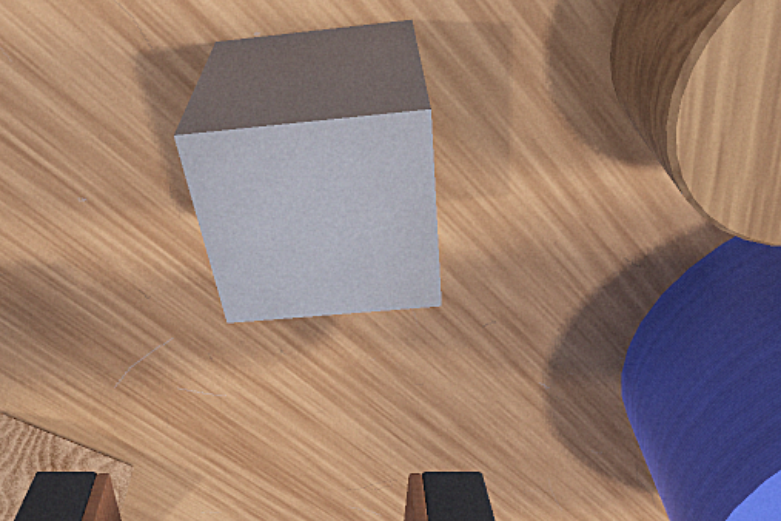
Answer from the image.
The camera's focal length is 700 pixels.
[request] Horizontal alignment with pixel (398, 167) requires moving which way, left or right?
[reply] right
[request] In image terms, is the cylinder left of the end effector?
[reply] no
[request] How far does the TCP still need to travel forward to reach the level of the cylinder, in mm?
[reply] 24
